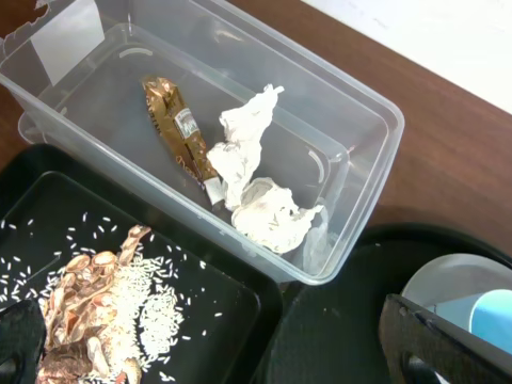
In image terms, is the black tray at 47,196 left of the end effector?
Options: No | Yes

Yes

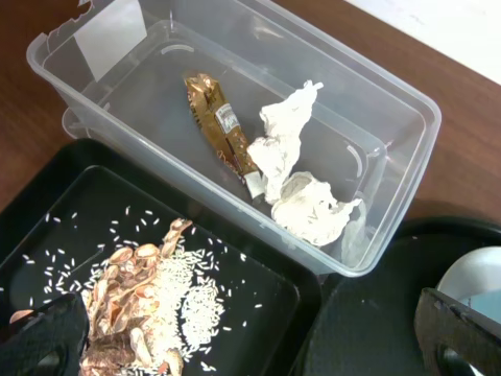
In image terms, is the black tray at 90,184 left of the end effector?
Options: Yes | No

Yes

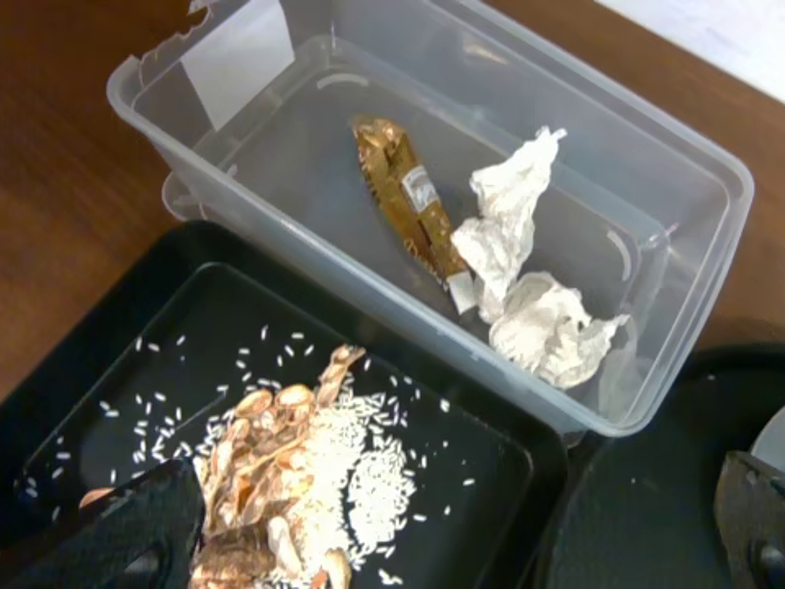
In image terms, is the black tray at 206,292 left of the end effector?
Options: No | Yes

Yes

